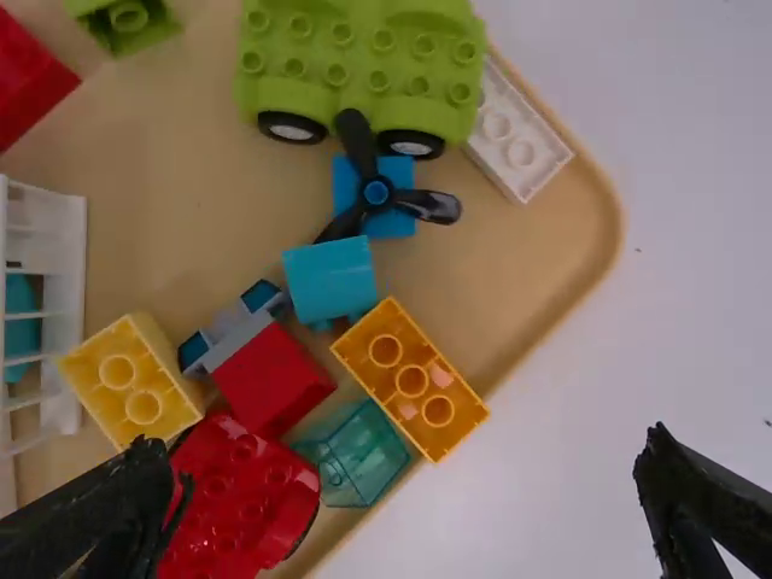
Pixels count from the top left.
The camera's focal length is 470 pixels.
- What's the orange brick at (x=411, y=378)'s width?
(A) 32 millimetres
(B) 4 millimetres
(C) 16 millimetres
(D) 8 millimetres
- (A)
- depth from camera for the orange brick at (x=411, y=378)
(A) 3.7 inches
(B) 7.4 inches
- (B)
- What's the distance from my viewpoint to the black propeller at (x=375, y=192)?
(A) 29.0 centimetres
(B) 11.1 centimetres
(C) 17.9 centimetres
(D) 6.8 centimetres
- (C)
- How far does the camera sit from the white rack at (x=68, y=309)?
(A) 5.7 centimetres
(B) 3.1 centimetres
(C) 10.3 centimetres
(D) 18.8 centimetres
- (D)
